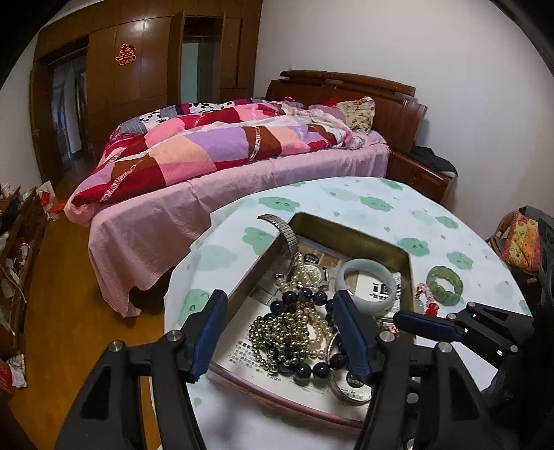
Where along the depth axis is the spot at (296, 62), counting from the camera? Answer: About 2.099m.
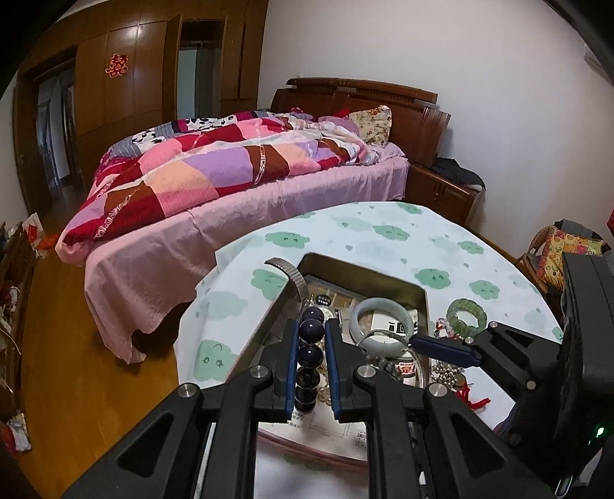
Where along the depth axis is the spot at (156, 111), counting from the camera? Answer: About 2.001m.
